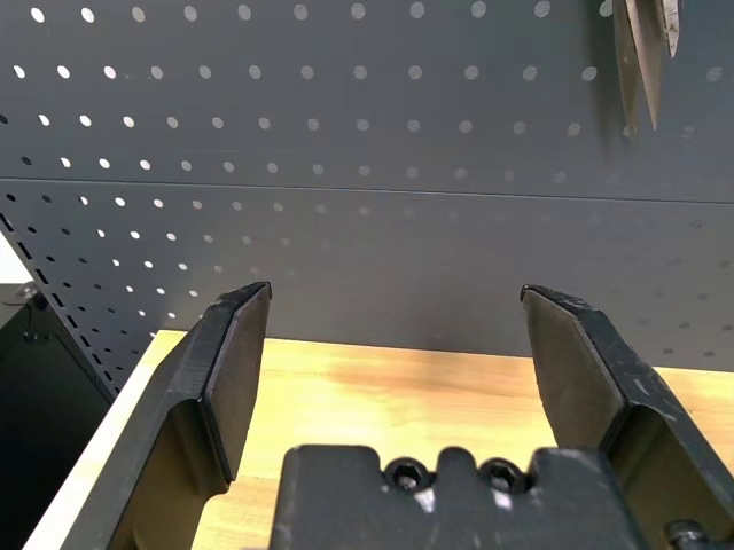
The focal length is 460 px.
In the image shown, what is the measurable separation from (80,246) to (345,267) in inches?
6.81

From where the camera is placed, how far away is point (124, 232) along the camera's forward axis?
0.274 meters

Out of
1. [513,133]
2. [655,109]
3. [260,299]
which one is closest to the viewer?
[260,299]

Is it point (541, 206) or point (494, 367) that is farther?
point (494, 367)

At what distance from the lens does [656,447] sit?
0.072 m

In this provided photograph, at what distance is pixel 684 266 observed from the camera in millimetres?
239

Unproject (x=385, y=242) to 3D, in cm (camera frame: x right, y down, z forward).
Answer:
(1.2, -1.8, 25.2)

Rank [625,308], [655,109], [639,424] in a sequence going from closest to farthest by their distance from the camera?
[639,424] → [655,109] → [625,308]

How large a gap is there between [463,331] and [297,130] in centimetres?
16.1

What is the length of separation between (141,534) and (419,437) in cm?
21.7

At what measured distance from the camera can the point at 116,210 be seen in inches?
10.39

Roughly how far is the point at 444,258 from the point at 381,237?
37 millimetres

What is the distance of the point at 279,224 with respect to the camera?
0.832ft

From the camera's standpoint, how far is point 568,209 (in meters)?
0.224

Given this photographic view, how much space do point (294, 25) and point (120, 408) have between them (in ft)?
0.825

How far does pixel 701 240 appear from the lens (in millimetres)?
227

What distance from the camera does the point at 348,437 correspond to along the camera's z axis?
0.267 metres

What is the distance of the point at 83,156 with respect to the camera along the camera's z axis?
0.244 metres

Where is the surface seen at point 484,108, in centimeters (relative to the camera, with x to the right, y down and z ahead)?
(5.3, -7.3, 19.8)

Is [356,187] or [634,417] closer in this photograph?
[634,417]

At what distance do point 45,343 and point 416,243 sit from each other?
0.530 meters

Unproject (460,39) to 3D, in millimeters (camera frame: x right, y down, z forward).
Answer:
(39, -95, 182)

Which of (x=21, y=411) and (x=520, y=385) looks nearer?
(x=520, y=385)
